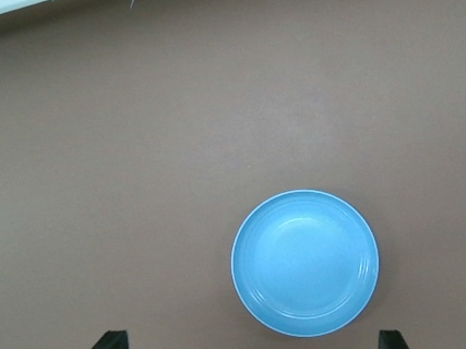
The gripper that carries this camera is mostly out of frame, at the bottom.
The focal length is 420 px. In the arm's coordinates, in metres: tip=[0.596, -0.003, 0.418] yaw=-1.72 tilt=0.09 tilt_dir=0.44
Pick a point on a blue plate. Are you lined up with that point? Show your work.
Blue plate: at (305, 262)
Where the gripper would land: (290, 220)
Error right in the image ≈ 0.020 m
Error up in the image ≈ -0.058 m
Image right, in the arm's axes = (cos(yaw), sin(yaw)) = (cos(-1.72), sin(-1.72)) = (-0.149, -0.989)
Image up, in the arm's axes = (-sin(yaw), cos(yaw)) = (0.989, -0.149)
Move = error right × image right + error up × image up = 0.020 × (-0.149, -0.989) + (-0.058) × (0.989, -0.149) = (-0.060, -0.011) m
New position = tip + move = (0.596, -0.003) + (-0.060, -0.011) = (0.536, -0.014) m
Length of the move = √((-0.060)² + (-0.011)²) = 0.061 m
Lined up (within 0.02 m)? 0.061 ≥ 0.02, so no
